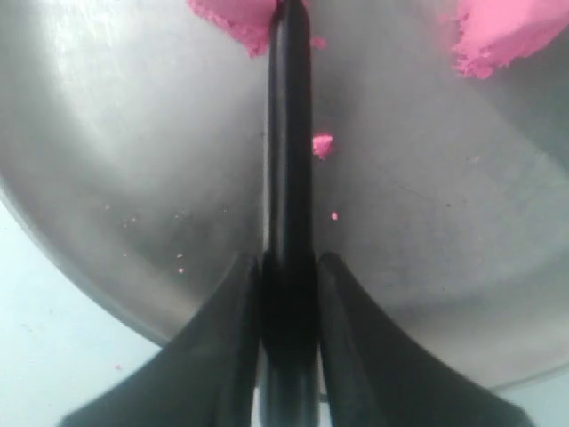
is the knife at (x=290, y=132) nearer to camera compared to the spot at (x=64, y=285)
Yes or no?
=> Yes
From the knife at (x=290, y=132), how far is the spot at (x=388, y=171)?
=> That's roughly 41 millimetres.
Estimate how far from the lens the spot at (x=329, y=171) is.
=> Roughly 145 millimetres from the viewpoint.
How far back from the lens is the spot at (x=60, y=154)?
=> Its depth is about 141 millimetres.
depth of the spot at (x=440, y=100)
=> 142 millimetres.
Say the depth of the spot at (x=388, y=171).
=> 145 millimetres, roughly.
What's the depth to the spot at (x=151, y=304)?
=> About 149 millimetres from the camera.
